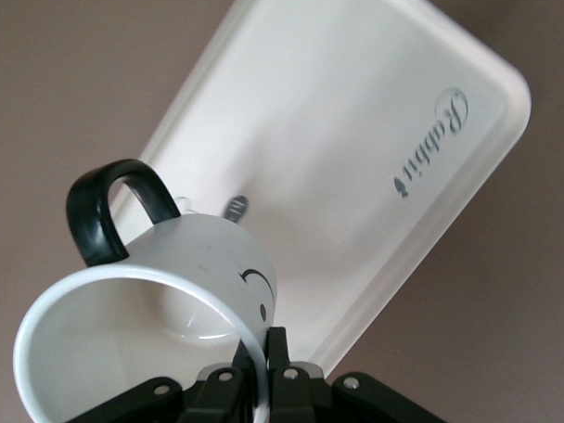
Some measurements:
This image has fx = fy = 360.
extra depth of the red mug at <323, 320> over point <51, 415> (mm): No red mug in view.
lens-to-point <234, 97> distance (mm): 275
